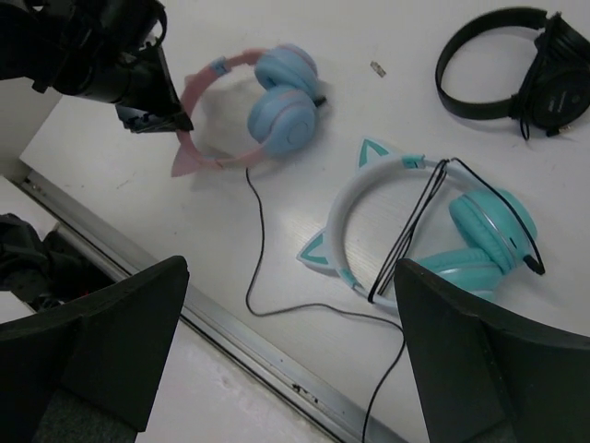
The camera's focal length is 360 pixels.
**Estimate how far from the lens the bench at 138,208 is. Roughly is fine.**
Depth: 55 cm.

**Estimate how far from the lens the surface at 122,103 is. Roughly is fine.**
Depth: 39 cm.

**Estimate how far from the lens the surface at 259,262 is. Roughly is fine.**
Depth: 47 cm.

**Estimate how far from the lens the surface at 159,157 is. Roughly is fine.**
Depth: 57 cm.

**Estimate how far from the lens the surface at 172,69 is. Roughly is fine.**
Depth: 62 cm.

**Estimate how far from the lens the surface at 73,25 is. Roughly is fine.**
Depth: 30 cm.

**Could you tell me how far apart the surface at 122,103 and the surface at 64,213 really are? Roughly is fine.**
Best guess: 31 cm.

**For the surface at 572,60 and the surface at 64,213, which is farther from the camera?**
The surface at 64,213 is deeper.

